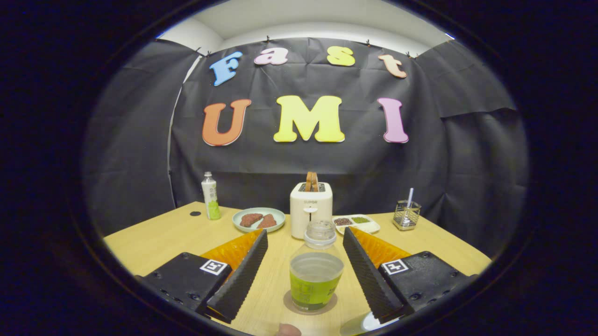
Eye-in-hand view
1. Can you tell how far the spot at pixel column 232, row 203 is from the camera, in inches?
about 27.5 in
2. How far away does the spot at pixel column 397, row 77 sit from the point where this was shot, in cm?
about 63.8 cm
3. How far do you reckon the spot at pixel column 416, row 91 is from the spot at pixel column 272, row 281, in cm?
about 122.8 cm
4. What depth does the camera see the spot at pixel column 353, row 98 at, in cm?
about 68.6 cm
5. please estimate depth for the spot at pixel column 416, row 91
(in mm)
about 620 mm
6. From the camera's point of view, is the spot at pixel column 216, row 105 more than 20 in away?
yes
